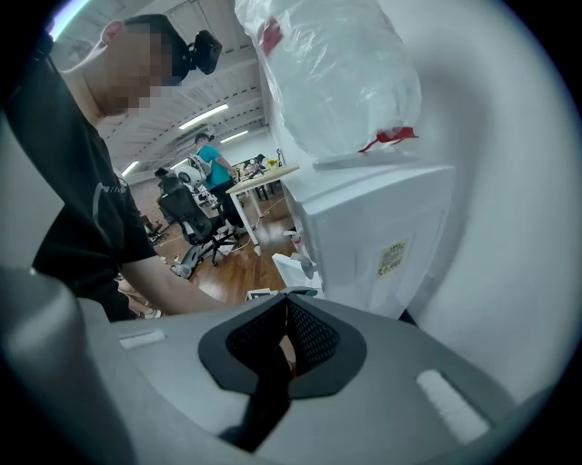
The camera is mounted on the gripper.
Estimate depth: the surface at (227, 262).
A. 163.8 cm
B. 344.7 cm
A.
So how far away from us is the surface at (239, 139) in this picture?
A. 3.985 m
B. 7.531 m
A.
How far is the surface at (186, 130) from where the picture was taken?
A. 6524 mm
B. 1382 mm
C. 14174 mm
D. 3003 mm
D.
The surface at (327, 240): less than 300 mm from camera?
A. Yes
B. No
A.
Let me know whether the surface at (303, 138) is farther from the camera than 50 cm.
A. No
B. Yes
A.
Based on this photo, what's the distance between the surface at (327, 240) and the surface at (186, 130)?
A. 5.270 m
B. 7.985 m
A.
